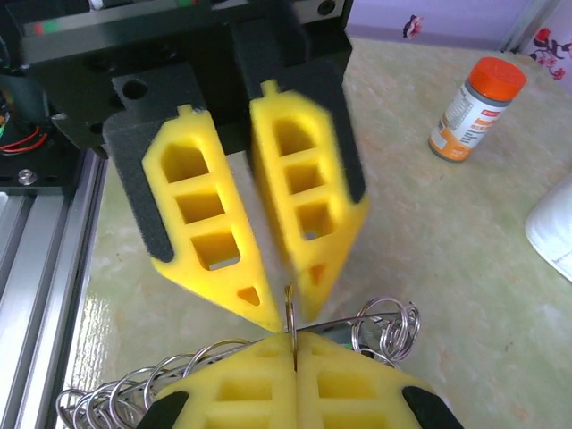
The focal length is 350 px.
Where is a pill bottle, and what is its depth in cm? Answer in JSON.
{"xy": [495, 80], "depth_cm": 33.9}
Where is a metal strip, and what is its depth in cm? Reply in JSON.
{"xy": [24, 295], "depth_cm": 25.0}
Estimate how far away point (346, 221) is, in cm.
9.5
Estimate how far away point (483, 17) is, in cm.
67.2
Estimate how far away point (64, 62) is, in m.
0.08
